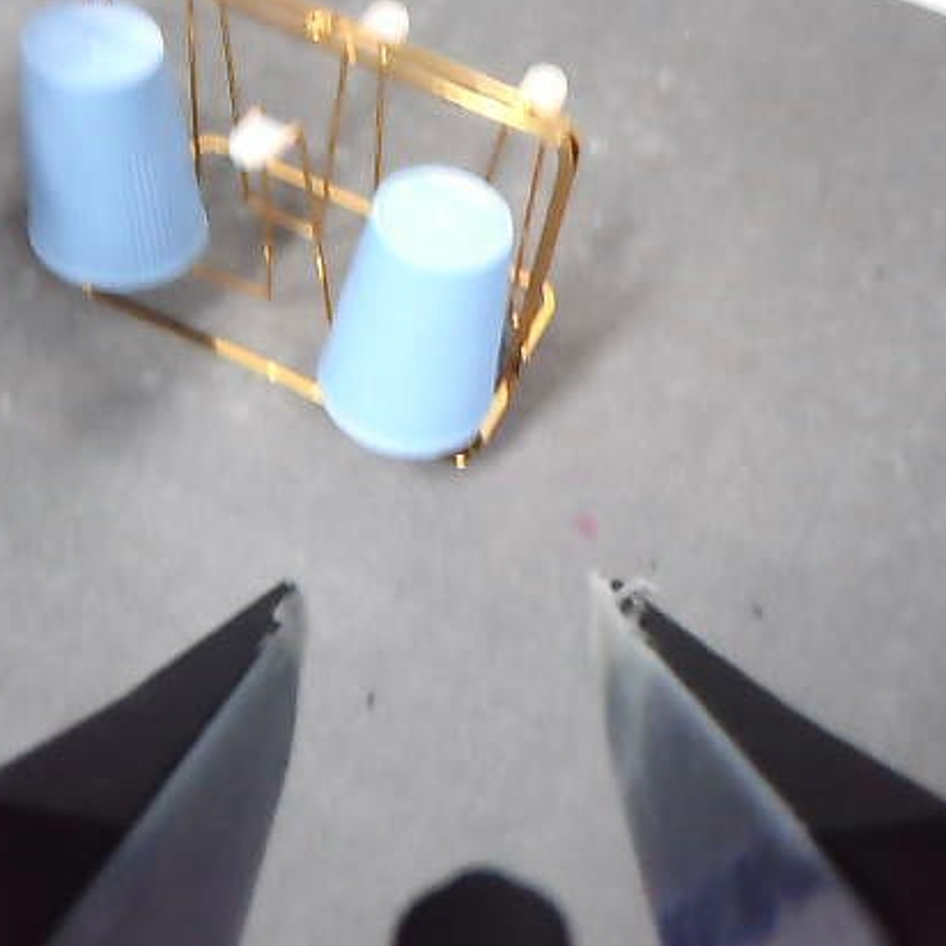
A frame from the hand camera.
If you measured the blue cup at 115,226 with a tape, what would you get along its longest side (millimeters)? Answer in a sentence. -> Tip to tip, the blue cup at 115,226 measures about 126 millimeters.
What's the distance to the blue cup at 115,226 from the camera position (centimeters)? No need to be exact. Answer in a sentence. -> The blue cup at 115,226 sits 46 centimeters from the camera.
